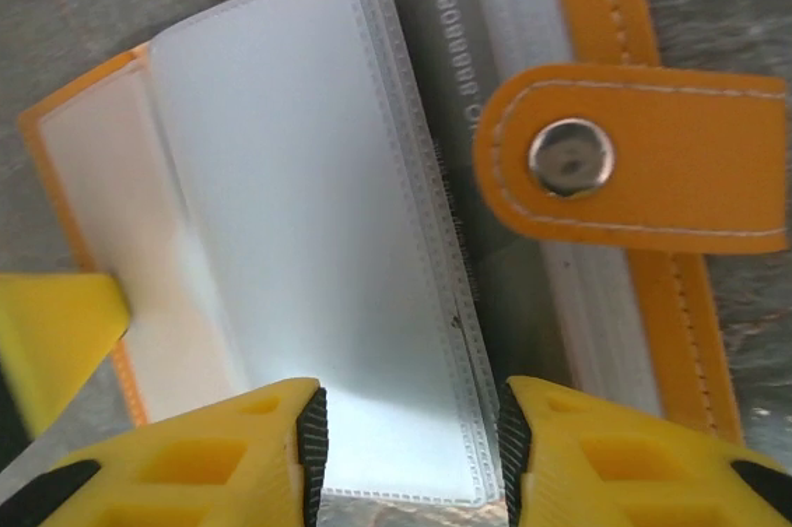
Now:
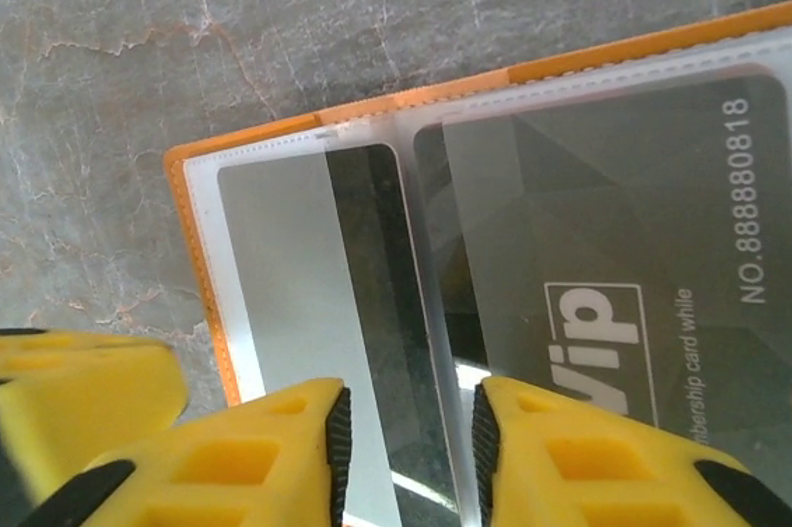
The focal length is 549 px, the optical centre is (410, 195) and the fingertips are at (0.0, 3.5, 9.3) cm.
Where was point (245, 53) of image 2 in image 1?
[69, 0]
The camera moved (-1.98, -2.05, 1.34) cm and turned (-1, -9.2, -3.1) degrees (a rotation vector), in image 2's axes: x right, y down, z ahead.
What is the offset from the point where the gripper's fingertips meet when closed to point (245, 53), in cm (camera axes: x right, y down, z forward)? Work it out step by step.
In image 1: (69, 0)
Lens distortion: small
With the camera's turn undone = (69, 0) rotated by (1, 9.2, 3.1) degrees = (189, -10)
Parallax in y = -10 − 53 = -63 px
Pixels from centre = -10 − 195 = -205 px
Depth = (focal length × move down − pixels from centre × move ahead) ÷ parallax = (549 × (-2.05) − (-205) × 1.34) ÷ (-63) = (-1125.45 − (-274.7)) ÷ (-63) = -850.75 ÷ (-63) = 13.5 cm
Right of the camera = (x − centre x) × depth ÷ focal length = (245 − 410) × 13.5 ÷ 549 = -4.1 cm
Down from the camera = (y − centre y) × depth ÷ focal length = (53 − 195) × 13.5 ÷ 549 = -3.5 cm
Offset = (right, down, depth) − fingertips = (-4.1, -3.5, 13.5) − (0.0, 3.5, 9.3) = (-4.1, -7.0, 4.2) cm
Between the fingers? no
